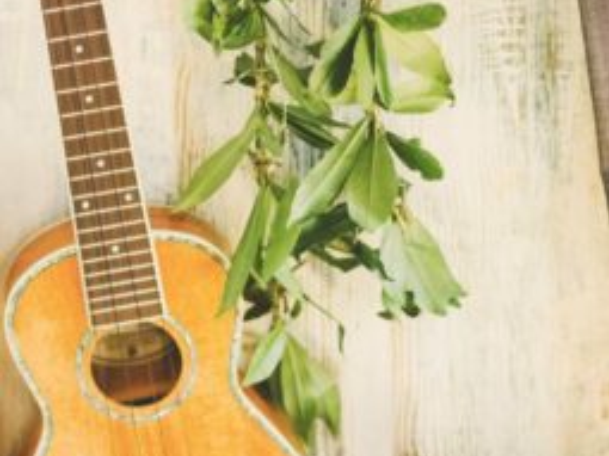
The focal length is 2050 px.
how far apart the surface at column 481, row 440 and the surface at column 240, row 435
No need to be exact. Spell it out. nineteen centimetres
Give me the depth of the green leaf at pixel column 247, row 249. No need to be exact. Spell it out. one hundred twenty-four centimetres
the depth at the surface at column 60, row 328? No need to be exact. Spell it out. one hundred thirty centimetres
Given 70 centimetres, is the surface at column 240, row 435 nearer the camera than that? no
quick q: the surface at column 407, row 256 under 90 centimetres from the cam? no
